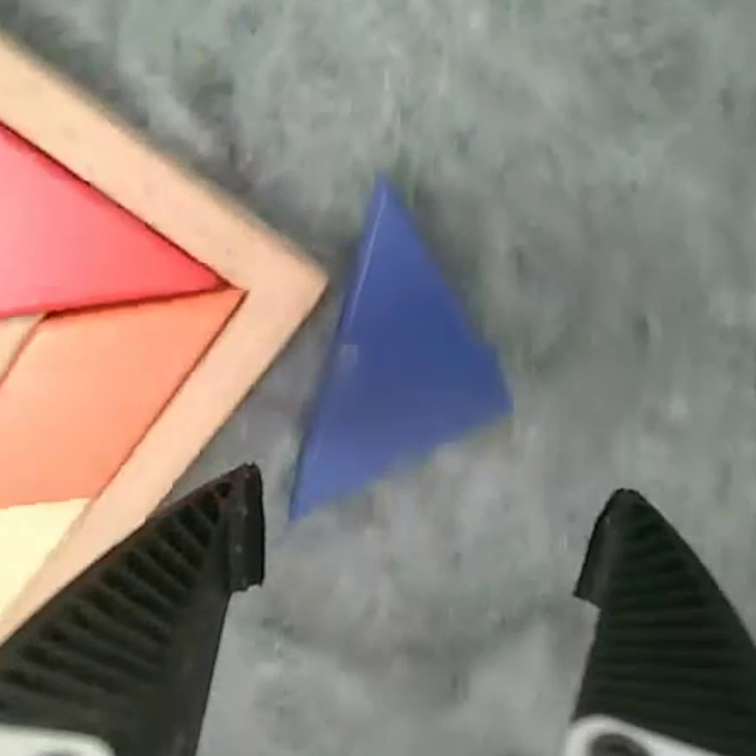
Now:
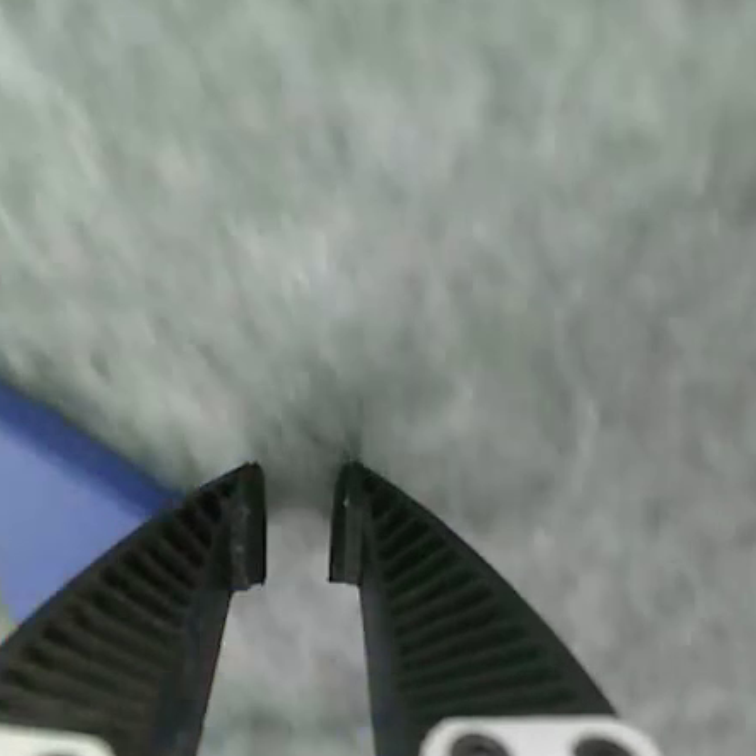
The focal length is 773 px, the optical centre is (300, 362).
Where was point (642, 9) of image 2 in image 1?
out of view
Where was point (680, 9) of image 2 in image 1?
out of view
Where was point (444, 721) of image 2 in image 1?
on the gripper
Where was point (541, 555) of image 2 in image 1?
out of view
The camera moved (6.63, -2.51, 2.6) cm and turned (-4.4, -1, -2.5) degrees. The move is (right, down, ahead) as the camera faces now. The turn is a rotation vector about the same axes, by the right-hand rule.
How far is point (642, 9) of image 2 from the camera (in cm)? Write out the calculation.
In image 1: out of view, so can't triangulate
Depth by eye ≈ 8.7 cm
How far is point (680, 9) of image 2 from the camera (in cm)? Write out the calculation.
In image 1: out of view, so can't triangulate
Depth by eye ≈ 8.6 cm
